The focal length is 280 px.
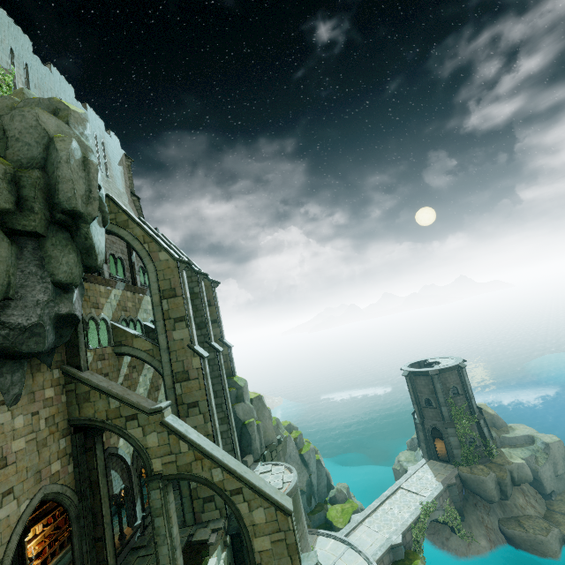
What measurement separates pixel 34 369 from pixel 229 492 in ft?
33.2

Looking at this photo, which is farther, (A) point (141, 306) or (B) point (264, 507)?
(A) point (141, 306)

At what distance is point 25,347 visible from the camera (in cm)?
1087

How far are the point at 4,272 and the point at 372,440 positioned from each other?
66.9 m

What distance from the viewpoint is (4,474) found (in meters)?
10.2

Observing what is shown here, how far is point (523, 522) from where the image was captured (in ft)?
83.1

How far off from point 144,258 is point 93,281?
10.6 feet

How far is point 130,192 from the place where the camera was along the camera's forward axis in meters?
28.4

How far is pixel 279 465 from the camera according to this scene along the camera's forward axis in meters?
21.6

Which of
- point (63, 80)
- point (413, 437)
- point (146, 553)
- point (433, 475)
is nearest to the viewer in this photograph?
point (146, 553)

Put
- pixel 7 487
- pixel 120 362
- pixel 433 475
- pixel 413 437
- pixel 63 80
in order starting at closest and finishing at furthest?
pixel 7 487
pixel 120 362
pixel 63 80
pixel 433 475
pixel 413 437

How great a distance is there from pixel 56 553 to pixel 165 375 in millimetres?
10140

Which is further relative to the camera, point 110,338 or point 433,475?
point 433,475

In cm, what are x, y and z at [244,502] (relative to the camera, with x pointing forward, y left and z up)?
(1277, 174, -995)

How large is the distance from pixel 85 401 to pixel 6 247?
25.0 feet

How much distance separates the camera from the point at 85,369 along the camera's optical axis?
14.2 meters

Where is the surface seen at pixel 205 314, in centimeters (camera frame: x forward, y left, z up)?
(2248, 615, -256)

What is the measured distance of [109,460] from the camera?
51.2ft

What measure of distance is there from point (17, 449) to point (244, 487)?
359 inches

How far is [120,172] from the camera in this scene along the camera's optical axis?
2728 cm

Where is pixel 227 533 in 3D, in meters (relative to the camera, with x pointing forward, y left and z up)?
(16.00, 3.12, -14.23)

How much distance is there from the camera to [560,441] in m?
29.7

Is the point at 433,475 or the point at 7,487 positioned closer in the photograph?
the point at 7,487
